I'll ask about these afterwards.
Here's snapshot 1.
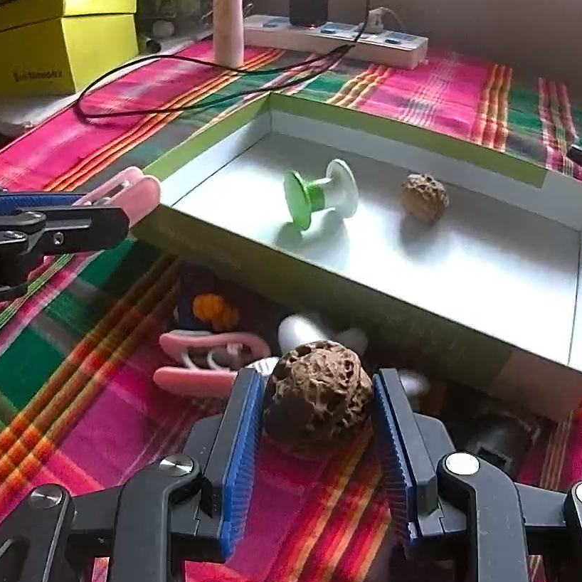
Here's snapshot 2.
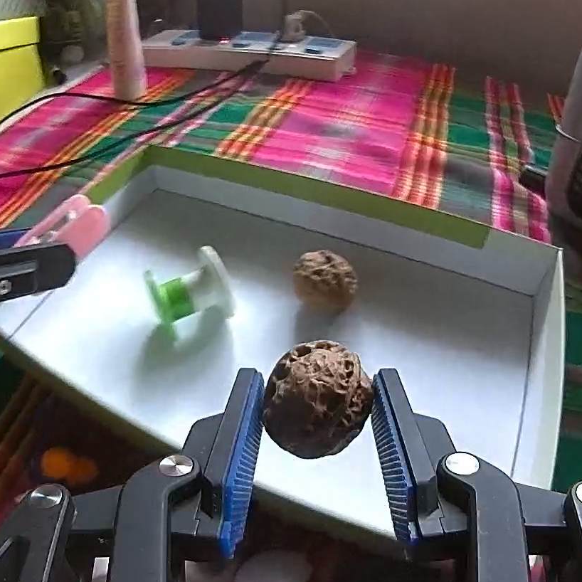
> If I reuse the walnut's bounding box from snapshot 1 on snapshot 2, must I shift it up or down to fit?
down
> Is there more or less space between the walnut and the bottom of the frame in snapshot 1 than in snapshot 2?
more
